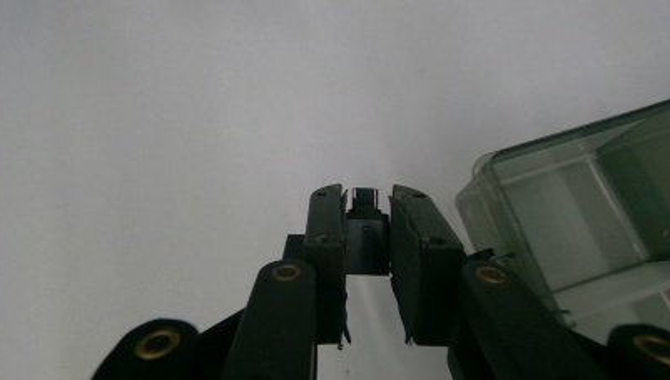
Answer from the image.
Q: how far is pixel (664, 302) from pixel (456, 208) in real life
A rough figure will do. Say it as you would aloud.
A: Three inches.
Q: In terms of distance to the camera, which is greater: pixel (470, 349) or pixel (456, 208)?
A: Pixel (456, 208).
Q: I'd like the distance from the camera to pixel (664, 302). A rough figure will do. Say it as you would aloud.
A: Five inches.
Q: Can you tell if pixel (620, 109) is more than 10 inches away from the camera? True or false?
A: False.
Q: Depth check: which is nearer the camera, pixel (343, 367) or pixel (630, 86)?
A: Pixel (343, 367).
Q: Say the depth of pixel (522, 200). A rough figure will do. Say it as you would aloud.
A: Six inches.
